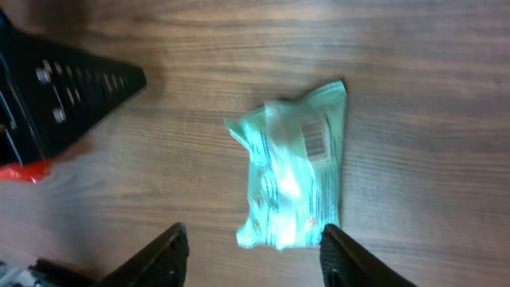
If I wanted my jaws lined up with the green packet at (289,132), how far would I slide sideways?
2.2 cm right to line up with the green packet at (289,132).
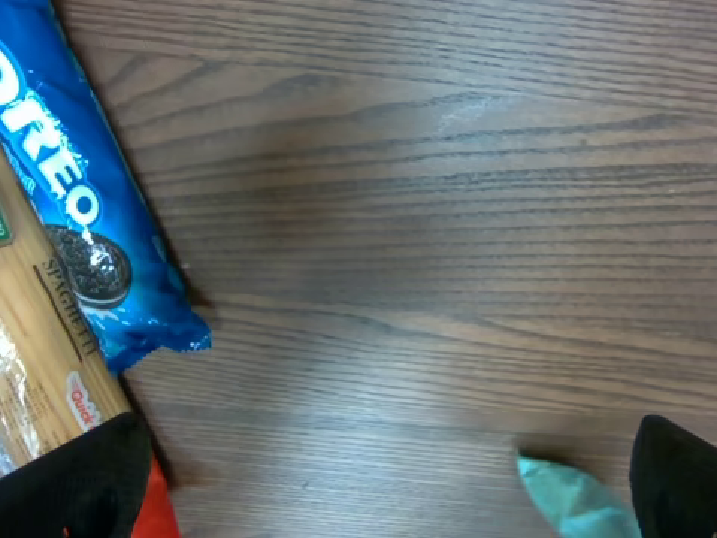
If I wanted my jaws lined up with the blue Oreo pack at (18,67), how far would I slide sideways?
15.7 cm left to line up with the blue Oreo pack at (18,67).
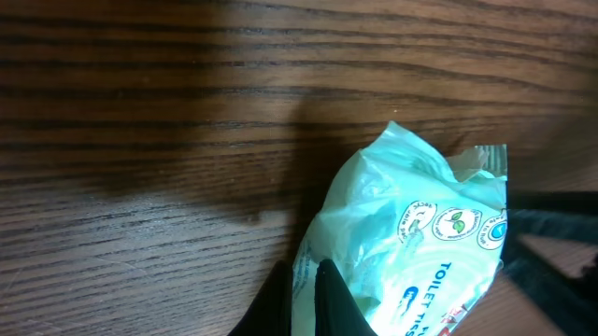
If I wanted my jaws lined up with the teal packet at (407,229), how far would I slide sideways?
3.3 cm right to line up with the teal packet at (407,229).
